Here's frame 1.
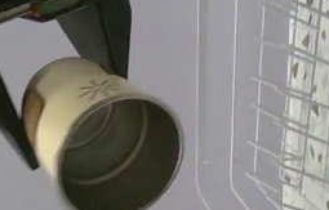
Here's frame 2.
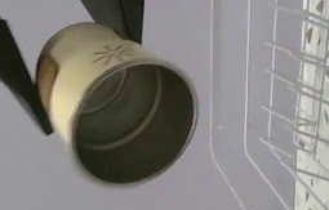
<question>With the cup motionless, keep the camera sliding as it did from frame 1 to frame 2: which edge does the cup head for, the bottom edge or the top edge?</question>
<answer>The top edge.</answer>
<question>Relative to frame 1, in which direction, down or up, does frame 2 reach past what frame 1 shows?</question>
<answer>Down.</answer>
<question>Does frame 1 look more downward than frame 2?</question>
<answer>No.</answer>
